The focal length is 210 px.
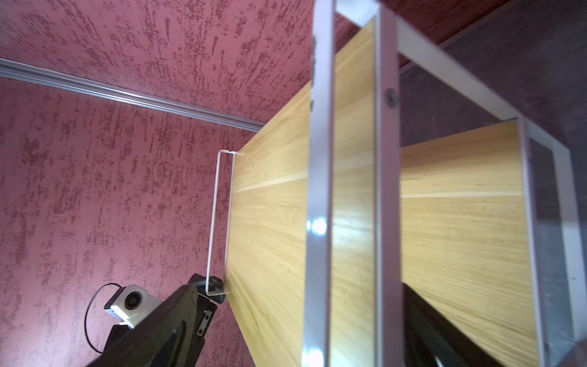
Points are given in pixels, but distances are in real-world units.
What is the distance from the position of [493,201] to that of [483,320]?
0.095 m

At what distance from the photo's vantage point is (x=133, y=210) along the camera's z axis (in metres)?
0.665

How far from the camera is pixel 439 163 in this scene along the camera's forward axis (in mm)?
218

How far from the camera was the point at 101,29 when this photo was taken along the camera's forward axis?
41.5 cm

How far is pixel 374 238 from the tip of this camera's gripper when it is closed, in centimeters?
4.8

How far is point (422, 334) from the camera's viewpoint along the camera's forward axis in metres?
0.072

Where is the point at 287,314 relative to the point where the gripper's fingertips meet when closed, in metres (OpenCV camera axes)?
(-0.002, 0.030, 0.036)

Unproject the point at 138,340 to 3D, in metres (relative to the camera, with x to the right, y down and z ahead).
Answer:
(-0.047, 0.046, 0.063)

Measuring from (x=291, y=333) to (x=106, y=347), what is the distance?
0.372m

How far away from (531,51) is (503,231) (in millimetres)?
274

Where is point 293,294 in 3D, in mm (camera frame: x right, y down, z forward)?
(2, 68, 129)

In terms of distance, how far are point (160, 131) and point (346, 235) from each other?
80.5 cm

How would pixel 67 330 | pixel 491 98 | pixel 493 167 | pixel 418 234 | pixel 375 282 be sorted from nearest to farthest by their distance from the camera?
pixel 375 282, pixel 491 98, pixel 493 167, pixel 418 234, pixel 67 330

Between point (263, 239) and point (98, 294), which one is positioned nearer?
point (263, 239)

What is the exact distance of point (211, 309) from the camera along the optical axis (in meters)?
0.355

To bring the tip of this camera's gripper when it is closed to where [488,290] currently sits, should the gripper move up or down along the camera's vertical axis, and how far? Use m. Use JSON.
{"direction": "down", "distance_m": 0.037}

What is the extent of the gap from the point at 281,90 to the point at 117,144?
0.548 m

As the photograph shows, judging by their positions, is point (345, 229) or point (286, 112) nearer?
point (345, 229)

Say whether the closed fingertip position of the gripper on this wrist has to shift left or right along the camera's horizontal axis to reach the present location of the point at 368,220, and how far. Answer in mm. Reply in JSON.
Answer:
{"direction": "right", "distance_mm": 29}

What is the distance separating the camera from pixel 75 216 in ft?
1.975

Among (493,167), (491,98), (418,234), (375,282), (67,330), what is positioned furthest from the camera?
(67,330)

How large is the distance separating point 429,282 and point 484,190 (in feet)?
0.334

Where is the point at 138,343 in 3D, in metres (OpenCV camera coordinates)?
(-0.046, 0.047, 0.062)

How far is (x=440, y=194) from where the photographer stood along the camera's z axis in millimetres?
215

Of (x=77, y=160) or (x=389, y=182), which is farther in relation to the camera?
(x=77, y=160)

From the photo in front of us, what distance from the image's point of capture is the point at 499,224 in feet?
0.564

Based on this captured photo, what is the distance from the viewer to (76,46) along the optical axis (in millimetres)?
473
